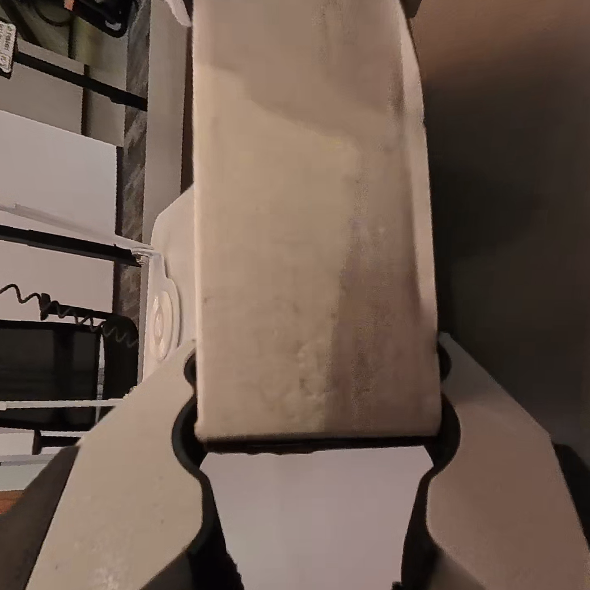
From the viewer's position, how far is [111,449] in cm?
8.6

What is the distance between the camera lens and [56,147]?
4550 millimetres

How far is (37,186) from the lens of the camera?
14.278ft

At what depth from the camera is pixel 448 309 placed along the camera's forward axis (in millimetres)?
157

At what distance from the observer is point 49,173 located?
4.441 m

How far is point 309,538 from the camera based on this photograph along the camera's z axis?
0.201 m

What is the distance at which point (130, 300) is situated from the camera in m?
4.128

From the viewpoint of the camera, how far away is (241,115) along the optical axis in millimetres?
110

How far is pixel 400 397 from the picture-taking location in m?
0.092
